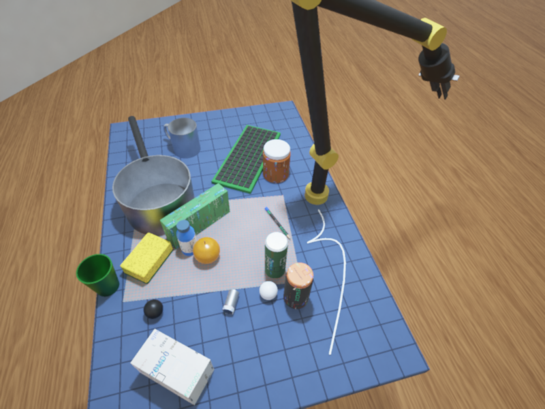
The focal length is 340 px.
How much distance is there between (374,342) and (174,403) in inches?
17.26

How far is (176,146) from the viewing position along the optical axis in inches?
42.89

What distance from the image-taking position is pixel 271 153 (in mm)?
979

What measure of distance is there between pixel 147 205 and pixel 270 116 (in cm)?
57.1

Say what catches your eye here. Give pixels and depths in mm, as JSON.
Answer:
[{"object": "jar", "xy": [298, 285], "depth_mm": 706}, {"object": "box", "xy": [174, 366], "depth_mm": 644}, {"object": "pot", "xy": [151, 187], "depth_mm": 1026}]

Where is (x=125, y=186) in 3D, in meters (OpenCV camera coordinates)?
(-0.412, -0.051, 0.948)

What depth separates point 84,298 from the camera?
5.155ft

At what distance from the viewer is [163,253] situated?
848 millimetres

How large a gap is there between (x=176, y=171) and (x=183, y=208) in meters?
0.173

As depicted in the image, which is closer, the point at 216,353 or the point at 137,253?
the point at 216,353

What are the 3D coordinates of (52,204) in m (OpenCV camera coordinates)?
(-1.252, 0.002, 1.922)

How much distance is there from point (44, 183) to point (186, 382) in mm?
1907

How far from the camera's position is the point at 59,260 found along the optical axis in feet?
5.566

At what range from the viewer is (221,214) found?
3.120ft

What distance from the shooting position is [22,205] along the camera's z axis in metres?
1.914

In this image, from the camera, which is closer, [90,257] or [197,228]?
[90,257]

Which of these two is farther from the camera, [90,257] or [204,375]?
[90,257]

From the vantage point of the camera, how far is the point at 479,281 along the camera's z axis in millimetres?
1676
